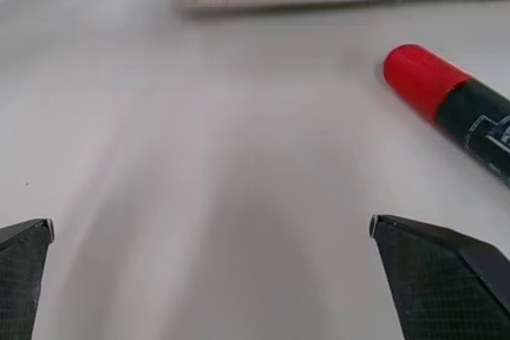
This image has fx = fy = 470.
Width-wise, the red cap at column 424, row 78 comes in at 1.7 cm.
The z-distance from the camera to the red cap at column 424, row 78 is 16.0 cm.
